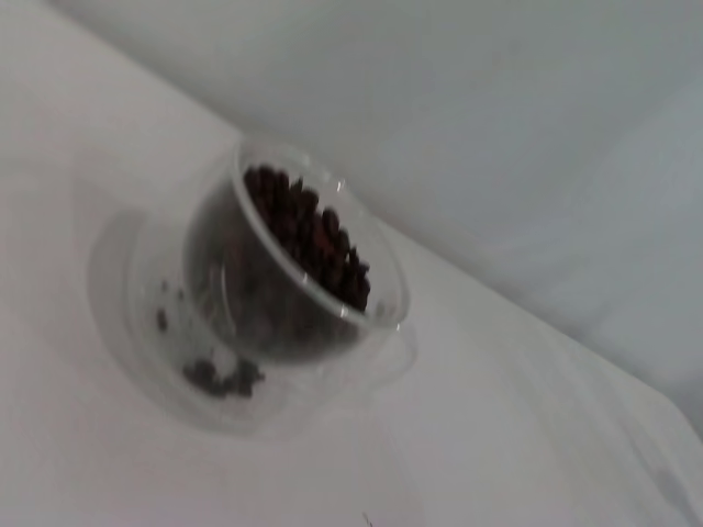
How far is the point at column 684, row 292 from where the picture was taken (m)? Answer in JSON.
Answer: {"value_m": 0.722}
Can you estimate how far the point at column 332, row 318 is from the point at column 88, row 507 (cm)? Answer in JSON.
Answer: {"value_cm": 9.2}
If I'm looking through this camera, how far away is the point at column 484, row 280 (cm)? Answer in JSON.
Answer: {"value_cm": 62.6}
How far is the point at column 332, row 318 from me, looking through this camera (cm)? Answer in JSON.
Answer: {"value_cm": 22.1}
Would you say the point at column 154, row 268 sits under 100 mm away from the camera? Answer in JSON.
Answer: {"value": false}
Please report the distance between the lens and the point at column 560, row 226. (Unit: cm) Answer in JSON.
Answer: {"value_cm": 59.5}
